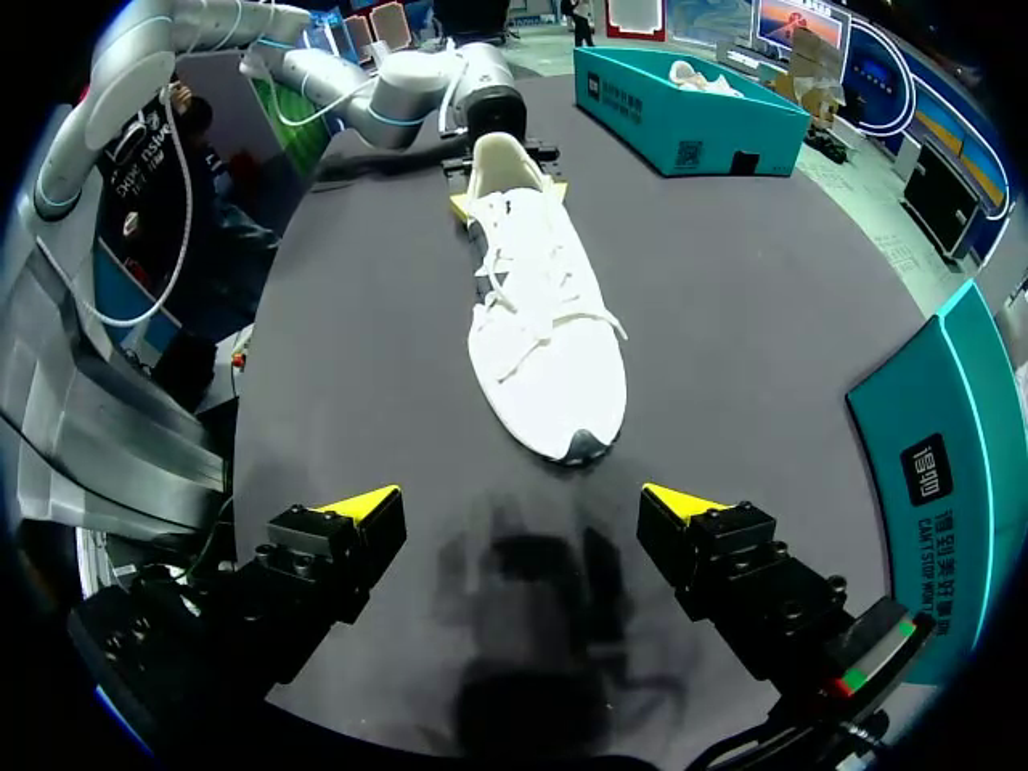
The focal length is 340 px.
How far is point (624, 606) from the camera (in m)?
0.18
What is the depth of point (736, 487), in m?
0.21
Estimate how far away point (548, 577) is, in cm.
19.9
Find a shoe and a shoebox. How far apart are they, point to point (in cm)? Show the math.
Shoe: pixel (543, 352), depth ≈ 21.2 cm
Shoebox: pixel (691, 132), depth ≈ 32.8 cm
Gap in the image plane ≈ 36.9 cm
Depth gap = 32.8 - 21.2 = 11.6 cm
Total distance = sqrt(gap in the image plane^2 + depth gap^2) = sqrt(36.9^2 + 11.6^2) = 38.7 cm
